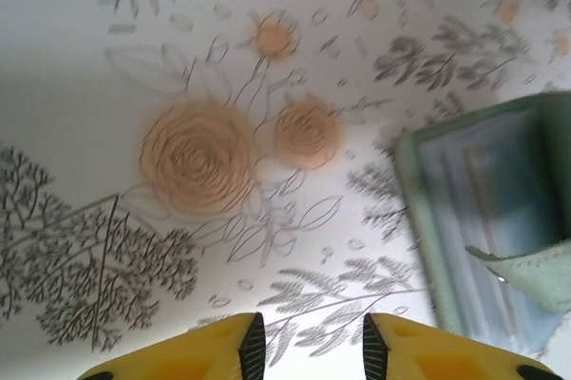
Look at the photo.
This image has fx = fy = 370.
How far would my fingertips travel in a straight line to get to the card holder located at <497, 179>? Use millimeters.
I estimate 123 mm.
